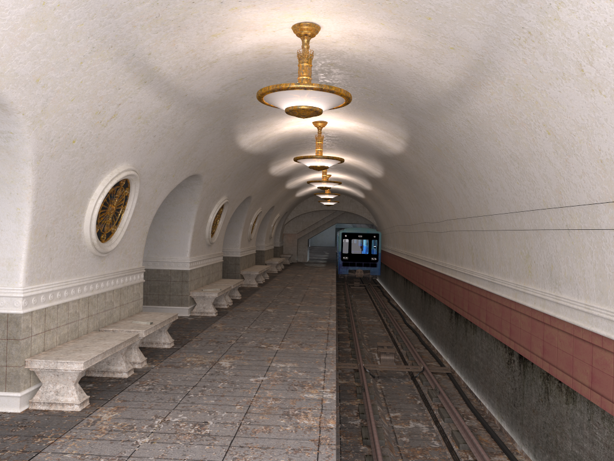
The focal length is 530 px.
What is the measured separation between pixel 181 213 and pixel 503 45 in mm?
7991

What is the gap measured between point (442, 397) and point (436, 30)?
6271 mm

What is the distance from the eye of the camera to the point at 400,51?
5.82 meters

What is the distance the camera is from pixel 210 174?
34.4ft

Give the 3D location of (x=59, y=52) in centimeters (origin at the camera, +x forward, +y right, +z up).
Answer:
(423, -197, 141)

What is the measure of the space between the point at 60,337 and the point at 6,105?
2.87 meters

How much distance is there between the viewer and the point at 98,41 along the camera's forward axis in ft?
14.6

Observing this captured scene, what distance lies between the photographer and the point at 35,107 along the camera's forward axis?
449 centimetres

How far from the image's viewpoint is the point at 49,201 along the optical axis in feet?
17.9

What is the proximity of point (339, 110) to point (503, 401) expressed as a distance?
17.8 ft

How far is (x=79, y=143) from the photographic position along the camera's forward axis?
18.0 feet

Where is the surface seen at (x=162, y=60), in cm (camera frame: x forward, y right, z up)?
(543, -148, 173)

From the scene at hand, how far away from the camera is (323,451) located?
178 inches

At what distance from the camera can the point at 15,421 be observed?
5014 millimetres

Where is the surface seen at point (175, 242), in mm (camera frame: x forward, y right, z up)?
(11282, -2792, -248)

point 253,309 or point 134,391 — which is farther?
point 253,309

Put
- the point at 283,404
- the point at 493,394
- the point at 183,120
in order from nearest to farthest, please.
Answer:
the point at 283,404
the point at 183,120
the point at 493,394

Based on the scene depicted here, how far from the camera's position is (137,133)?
6487 mm

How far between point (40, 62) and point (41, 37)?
27 centimetres

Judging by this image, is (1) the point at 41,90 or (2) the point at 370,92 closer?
(1) the point at 41,90

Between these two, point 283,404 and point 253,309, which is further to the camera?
point 253,309

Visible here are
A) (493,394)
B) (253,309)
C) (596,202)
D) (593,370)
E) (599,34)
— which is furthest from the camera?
(253,309)

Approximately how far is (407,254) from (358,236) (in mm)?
8948
